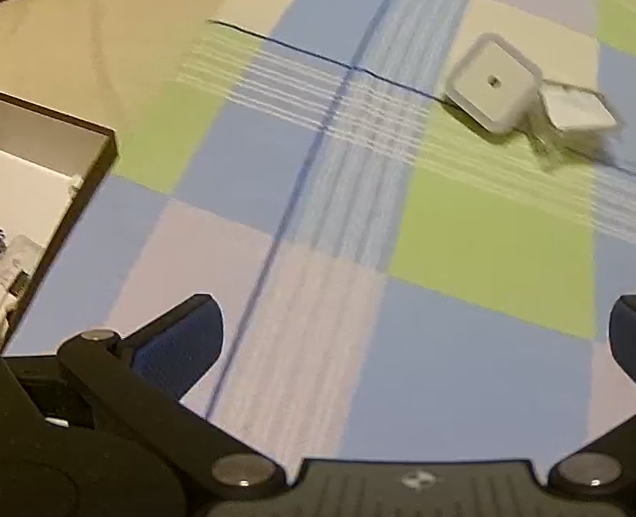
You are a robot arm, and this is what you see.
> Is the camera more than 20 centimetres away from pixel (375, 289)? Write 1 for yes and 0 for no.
1
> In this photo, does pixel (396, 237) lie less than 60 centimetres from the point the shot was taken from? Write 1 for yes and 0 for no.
1
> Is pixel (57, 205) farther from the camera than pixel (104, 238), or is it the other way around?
Pixel (57, 205)
